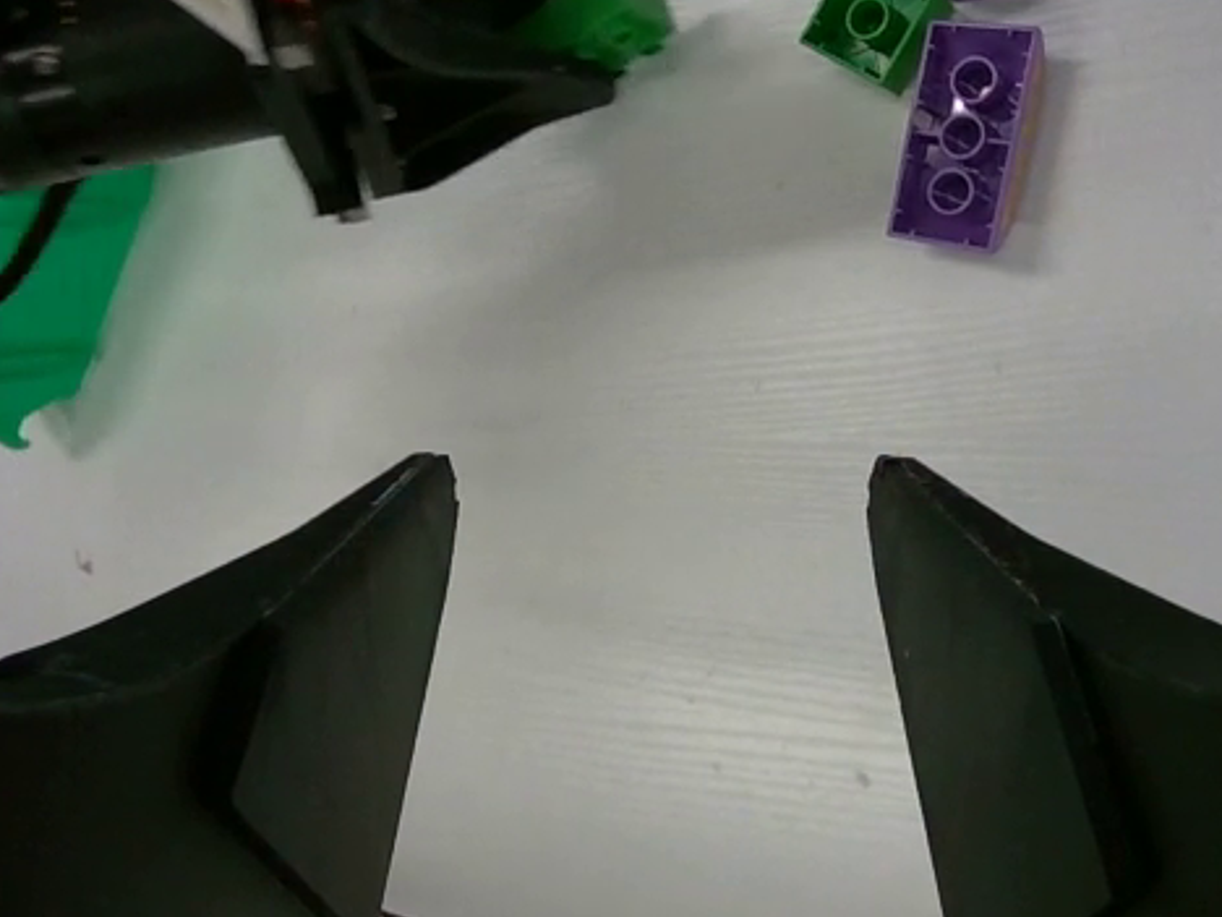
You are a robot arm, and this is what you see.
To grasp the purple lego at [983, 74], what opening width is needed?
Answer:
3.4 centimeters.
How big is the purple lego at [983, 74] along its longest side?
Answer:
6.2 centimeters.
Tell me how far into the scene the purple lego at [983, 74] sits, measured from the camera.
Answer:
29.7 centimeters.
